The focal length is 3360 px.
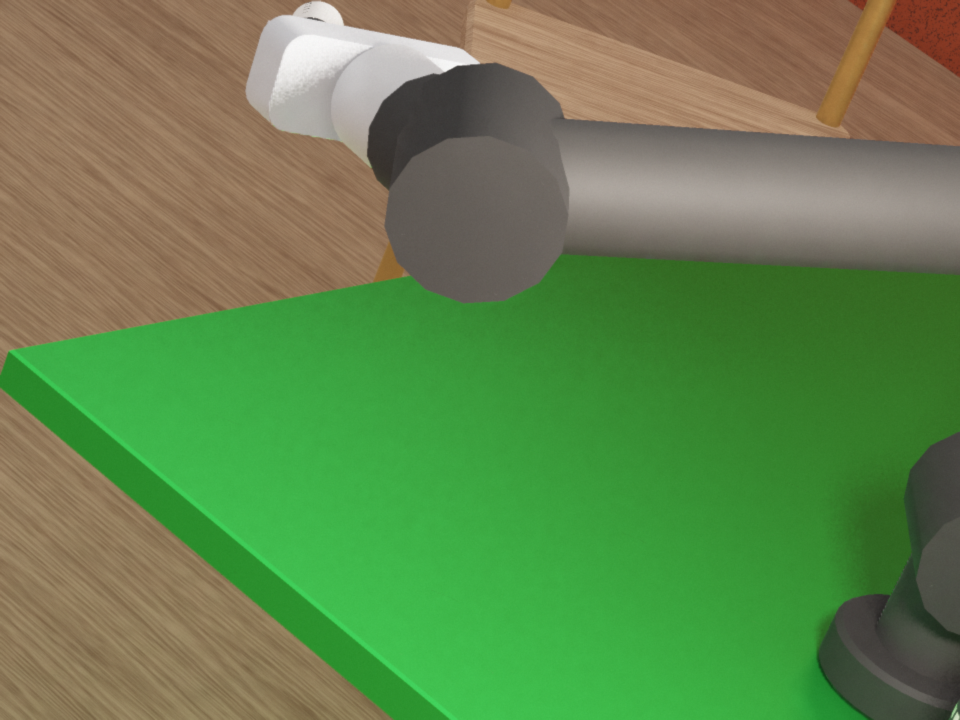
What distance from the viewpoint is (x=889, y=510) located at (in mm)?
2419

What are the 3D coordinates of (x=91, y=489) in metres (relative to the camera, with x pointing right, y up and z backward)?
(-0.384, -0.128, -3.329)

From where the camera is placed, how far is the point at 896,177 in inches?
74.01

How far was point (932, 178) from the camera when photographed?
1.890 m

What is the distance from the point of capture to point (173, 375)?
2208mm

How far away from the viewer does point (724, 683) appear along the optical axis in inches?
83.42

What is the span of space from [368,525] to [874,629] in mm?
336

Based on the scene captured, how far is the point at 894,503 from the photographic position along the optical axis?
95.76 inches

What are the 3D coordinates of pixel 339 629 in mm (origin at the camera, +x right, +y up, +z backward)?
(-84, -162, -2016)

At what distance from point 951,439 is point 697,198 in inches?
16.14

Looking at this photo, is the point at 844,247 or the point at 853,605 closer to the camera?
the point at 844,247

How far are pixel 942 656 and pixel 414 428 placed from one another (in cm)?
38.8

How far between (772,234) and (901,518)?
1.994ft

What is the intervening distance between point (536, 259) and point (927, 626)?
1.617 feet

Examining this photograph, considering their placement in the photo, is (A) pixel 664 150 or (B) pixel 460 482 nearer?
(A) pixel 664 150

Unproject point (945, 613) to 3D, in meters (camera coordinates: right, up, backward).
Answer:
(0.292, -0.159, -2.107)

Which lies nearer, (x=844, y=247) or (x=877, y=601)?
(x=844, y=247)

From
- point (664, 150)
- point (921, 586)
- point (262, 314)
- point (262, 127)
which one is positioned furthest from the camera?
point (262, 127)

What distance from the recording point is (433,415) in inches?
90.24

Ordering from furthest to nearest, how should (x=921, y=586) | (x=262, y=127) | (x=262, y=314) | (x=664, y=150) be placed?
(x=262, y=127) > (x=262, y=314) > (x=921, y=586) > (x=664, y=150)

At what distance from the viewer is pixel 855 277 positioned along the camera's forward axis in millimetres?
2776

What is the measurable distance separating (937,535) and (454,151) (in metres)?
0.495

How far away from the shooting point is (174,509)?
82.22 inches
